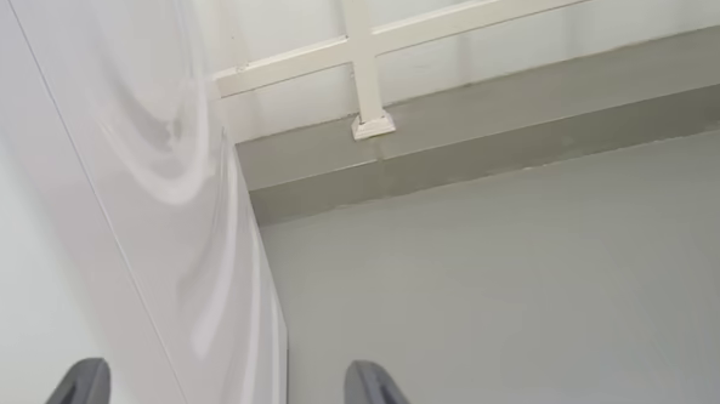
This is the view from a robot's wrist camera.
In camera coordinates, the white railing @ column 529, row 0 has a depth of 114.8 centimetres.
The vector from pixel column 580, row 330 to the white railing @ column 529, row 0 has a length of 62.8 centimetres.
In this image, the depth of pixel column 347, row 77 is roughly 122.2 centimetres.
The estimated depth of pixel column 52, row 360 from the camera is 24.0 centimetres.
Pixel column 173, row 169 and pixel column 124, row 103 differ in depth, and the closer of them is pixel column 124, row 103.
The z-distance from the camera to pixel column 517, row 320 is 76.0 centimetres.
